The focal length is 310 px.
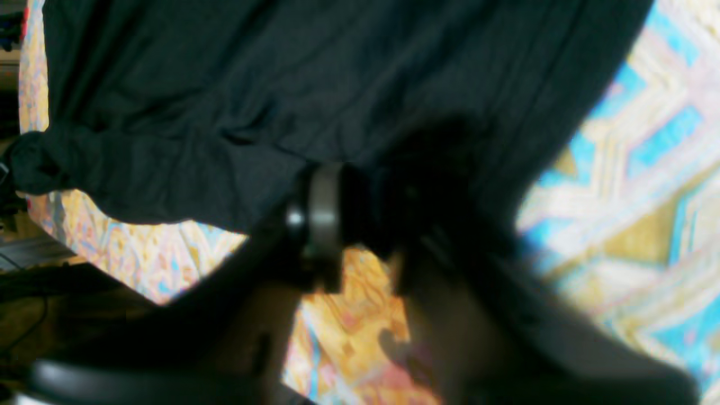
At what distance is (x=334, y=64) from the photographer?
0.408ft

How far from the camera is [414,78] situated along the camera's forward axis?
0.11 meters

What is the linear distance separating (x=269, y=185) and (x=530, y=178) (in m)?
0.11

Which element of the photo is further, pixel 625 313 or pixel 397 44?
pixel 397 44

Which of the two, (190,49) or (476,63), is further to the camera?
(190,49)

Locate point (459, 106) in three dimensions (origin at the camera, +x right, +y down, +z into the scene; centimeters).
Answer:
(3.3, -3.2, 10.1)

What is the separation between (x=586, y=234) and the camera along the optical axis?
0.09 m

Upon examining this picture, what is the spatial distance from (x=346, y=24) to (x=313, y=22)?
0.65 inches

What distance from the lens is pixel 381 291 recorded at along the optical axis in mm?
136

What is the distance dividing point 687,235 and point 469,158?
2.22 inches

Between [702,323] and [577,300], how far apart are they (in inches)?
1.04

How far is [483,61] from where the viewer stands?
10.0cm

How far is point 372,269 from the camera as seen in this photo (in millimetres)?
137

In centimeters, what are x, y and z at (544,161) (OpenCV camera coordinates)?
(5.5, -1.2, 9.1)

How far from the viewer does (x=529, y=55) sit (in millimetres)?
92

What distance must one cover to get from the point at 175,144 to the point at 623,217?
0.715 ft

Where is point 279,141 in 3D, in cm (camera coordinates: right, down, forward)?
(-3.8, -2.9, 14.5)

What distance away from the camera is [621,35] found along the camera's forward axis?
7.8 cm

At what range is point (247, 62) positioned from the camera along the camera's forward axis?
0.15 meters

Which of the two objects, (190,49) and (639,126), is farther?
(190,49)

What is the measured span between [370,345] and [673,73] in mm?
139

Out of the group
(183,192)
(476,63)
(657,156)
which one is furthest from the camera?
(183,192)

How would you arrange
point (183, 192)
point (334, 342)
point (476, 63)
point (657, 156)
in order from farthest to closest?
1. point (183, 192)
2. point (334, 342)
3. point (476, 63)
4. point (657, 156)
